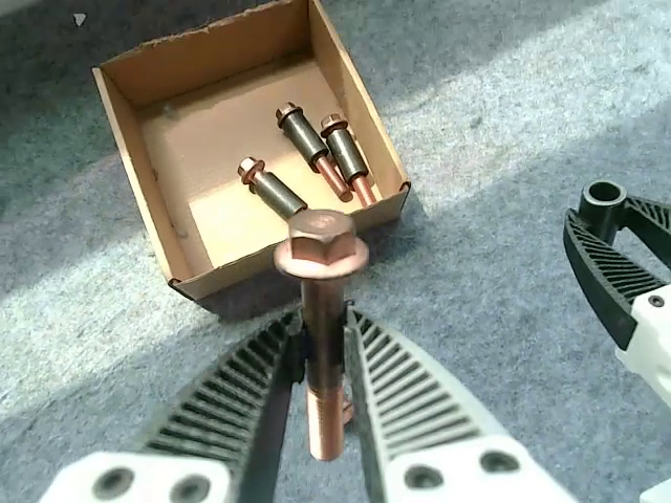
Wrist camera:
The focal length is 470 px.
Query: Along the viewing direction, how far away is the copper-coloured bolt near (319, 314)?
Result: Estimated at 0.116 m.
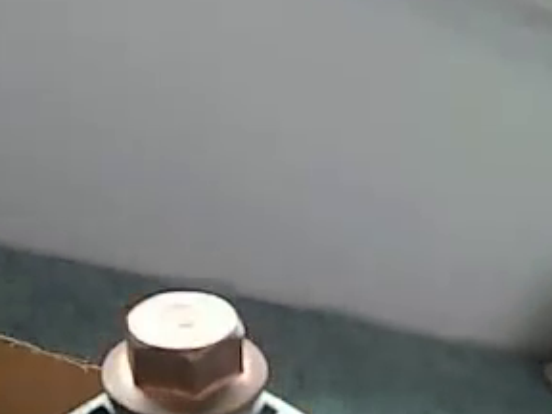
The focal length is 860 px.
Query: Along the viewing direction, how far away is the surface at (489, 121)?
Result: Estimated at 0.538 m.
